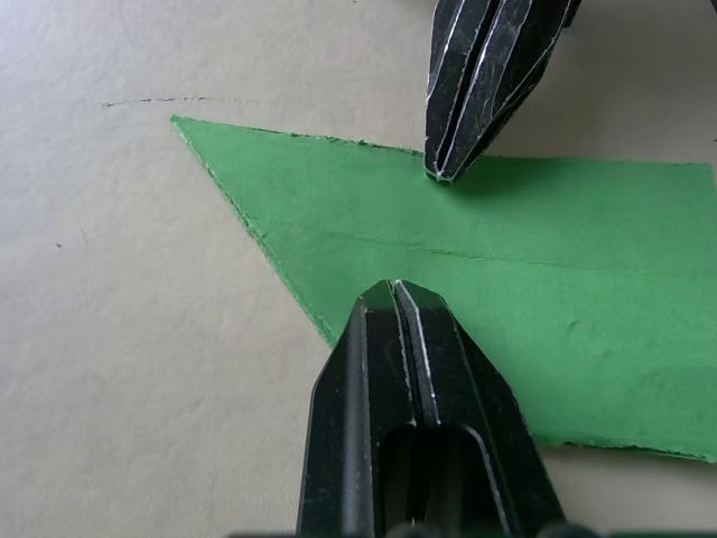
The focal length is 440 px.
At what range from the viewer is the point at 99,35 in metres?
0.143

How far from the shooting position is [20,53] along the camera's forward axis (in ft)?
0.454

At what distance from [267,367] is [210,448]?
0.020 meters

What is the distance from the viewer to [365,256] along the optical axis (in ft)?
0.348

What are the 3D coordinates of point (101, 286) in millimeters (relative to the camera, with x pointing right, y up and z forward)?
(-62, -5, 105)

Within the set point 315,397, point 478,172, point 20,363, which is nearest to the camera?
point 315,397

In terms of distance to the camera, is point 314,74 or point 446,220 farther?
point 314,74

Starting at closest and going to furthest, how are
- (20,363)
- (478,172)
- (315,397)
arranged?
1. (315,397)
2. (20,363)
3. (478,172)

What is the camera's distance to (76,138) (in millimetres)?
125

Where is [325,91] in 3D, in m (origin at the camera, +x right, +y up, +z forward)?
(-0.010, 0.054, 0.134)

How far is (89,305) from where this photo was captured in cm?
10.3

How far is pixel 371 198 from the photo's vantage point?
0.113m

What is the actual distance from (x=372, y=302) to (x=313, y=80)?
8.5 cm

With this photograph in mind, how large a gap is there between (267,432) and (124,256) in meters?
0.056

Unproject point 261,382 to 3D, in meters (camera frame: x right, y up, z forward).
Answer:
(-0.021, -0.025, 0.096)

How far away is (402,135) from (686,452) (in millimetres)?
100

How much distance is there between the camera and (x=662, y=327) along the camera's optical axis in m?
0.099

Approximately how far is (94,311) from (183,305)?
21 mm

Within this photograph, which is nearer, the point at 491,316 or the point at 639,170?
the point at 491,316

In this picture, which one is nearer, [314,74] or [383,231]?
[383,231]

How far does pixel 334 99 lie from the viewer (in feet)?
0.435

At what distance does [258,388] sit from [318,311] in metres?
0.021

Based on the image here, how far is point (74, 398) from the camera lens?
9.4 centimetres
